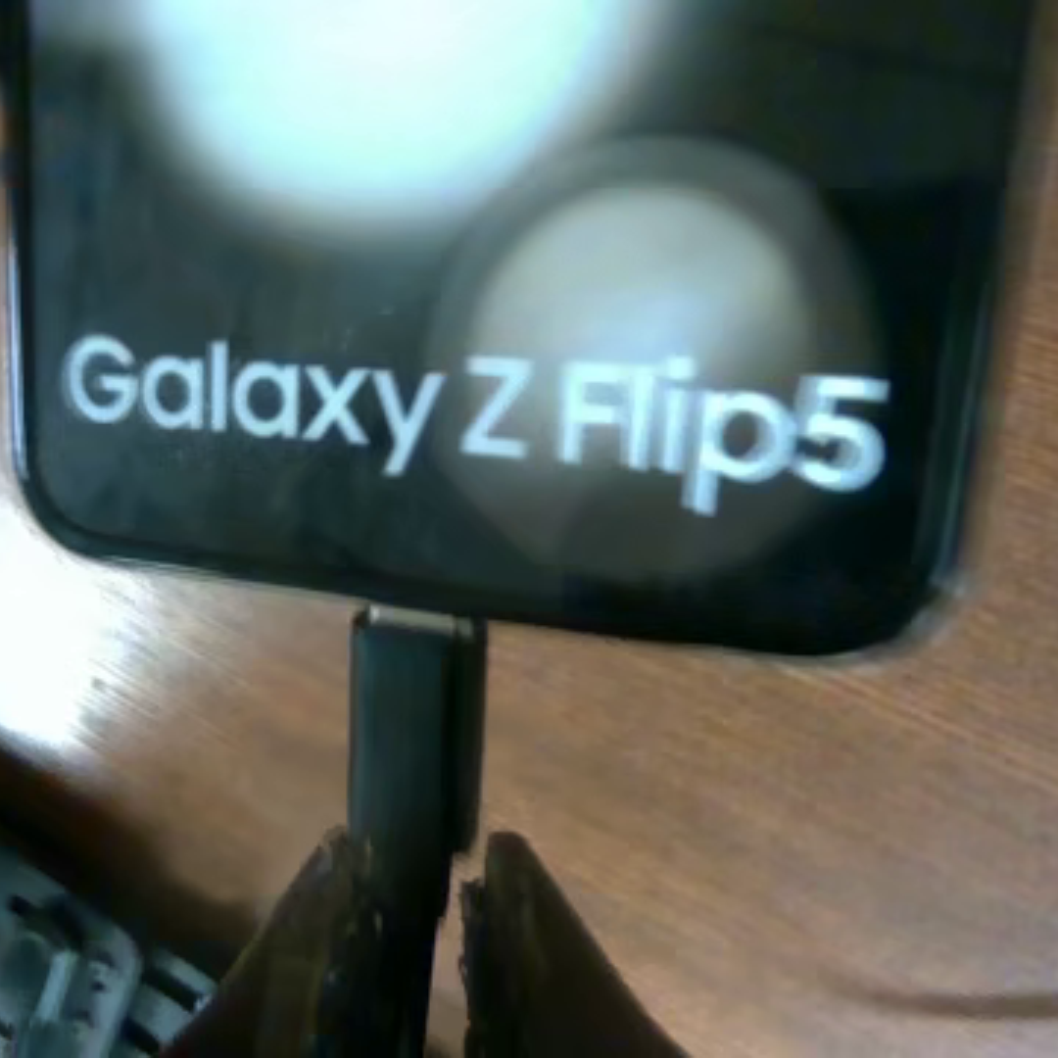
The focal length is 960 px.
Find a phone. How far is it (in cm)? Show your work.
Pixel: (509, 280)
Edges: (13, 327), (994, 327)
Apparent size = 994 - 13 = 981 px
True size ≈ 6.8 cm
Distance from the camera = focal length * true size / apparent size = 960 * 6.8 / 981 = 6.7 cm
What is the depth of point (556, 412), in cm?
6.2
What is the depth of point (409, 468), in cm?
6.6
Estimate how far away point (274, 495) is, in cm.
7.0
